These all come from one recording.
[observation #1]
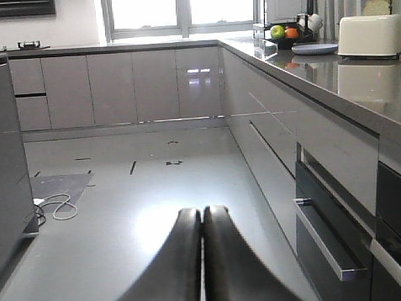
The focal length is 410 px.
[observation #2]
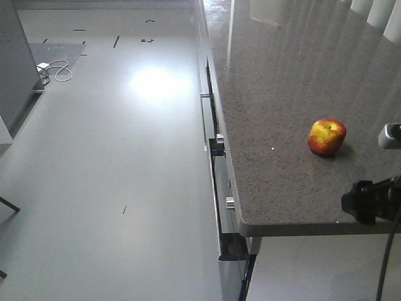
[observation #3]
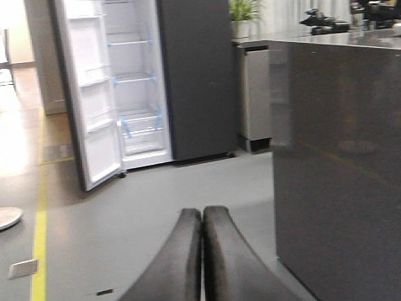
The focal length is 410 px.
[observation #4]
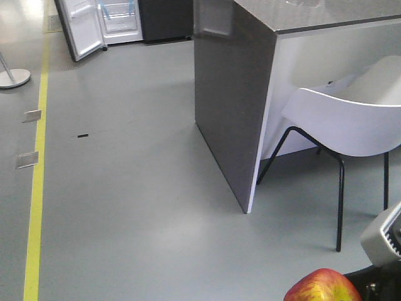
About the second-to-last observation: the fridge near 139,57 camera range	10.5 ft
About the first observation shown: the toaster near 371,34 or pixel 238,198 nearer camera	the toaster near 371,34
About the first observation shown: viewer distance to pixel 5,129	6.2 ft
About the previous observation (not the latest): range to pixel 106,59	8.3 ft
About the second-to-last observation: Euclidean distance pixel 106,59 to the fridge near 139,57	2.3 ft
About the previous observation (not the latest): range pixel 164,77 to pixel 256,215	3.9 ft
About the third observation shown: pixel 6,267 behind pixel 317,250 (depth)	1.4 ft
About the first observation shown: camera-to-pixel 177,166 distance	10.0 ft
